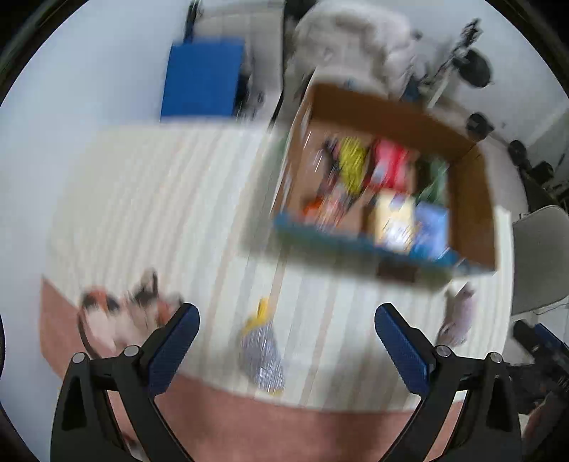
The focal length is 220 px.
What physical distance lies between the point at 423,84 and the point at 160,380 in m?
2.208

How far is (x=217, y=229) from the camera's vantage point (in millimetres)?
328

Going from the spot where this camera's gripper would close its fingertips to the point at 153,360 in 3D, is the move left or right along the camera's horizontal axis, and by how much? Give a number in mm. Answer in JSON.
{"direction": "left", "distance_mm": 48}

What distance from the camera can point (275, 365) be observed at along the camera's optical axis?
275 millimetres

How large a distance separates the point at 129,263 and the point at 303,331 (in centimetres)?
31.2

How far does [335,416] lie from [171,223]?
16.28 inches

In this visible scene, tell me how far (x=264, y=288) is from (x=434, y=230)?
10.73 inches

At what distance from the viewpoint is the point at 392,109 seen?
28.3cm

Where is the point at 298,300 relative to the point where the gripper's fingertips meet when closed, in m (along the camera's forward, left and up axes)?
(0.172, -0.018, -0.048)

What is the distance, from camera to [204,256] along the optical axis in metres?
0.317

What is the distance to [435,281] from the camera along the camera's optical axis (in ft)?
1.012

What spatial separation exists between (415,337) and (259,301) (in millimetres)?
249

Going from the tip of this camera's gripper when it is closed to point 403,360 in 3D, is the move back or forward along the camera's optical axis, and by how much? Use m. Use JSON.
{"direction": "back", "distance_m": 0.058}

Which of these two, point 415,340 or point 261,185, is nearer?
point 415,340

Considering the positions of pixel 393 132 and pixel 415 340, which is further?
pixel 393 132

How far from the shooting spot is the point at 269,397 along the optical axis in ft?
0.871

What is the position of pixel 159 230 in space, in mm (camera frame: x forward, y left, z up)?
(327, 214, 20)

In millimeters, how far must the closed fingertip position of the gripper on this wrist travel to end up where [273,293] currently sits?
179

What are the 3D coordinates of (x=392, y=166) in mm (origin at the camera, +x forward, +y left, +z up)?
(313, -175, 124)

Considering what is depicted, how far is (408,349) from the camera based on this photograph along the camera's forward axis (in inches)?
2.77

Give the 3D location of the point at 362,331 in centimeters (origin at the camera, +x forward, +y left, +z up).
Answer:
(29.0, -11.3, -13.2)

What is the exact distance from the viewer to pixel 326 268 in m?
0.313

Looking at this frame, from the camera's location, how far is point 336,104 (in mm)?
312

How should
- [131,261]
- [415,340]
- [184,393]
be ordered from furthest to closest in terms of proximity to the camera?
[131,261] → [184,393] → [415,340]

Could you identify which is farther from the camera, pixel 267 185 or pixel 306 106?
pixel 267 185

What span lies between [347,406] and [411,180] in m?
0.402

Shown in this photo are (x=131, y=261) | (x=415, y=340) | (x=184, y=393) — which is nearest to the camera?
(x=415, y=340)
